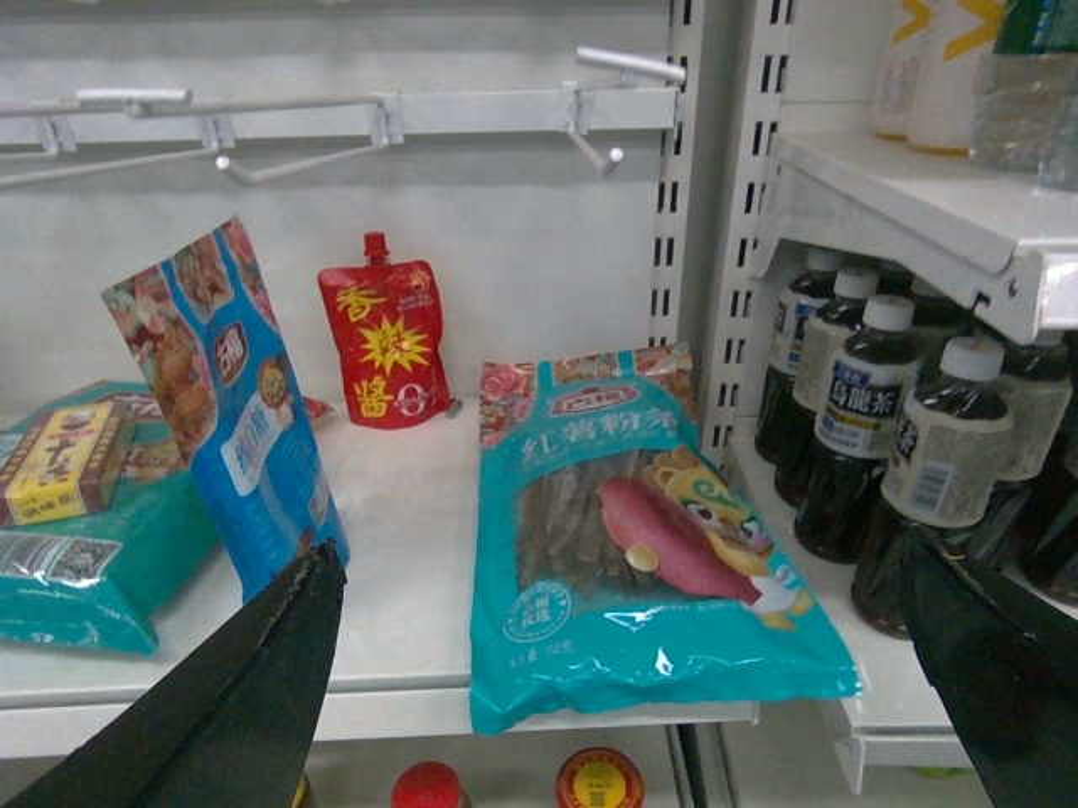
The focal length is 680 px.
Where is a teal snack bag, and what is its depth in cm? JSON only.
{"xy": [88, 579], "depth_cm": 37.9}
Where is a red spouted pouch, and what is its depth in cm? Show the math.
Location: (383, 307)
Endpoints: (366, 235), (409, 425)
Span in the image = √((409 − 366)² + (425 − 235)²) = 195 px
True span ≈ 17.4 cm
Distance = focal length × true span / span in the image = 680 × 17.4 / 195 = 60.7 cm
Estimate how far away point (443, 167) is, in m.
0.57
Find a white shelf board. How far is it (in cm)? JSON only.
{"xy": [406, 483], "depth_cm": 55.0}
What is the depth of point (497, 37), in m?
0.52
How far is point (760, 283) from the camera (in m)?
0.64
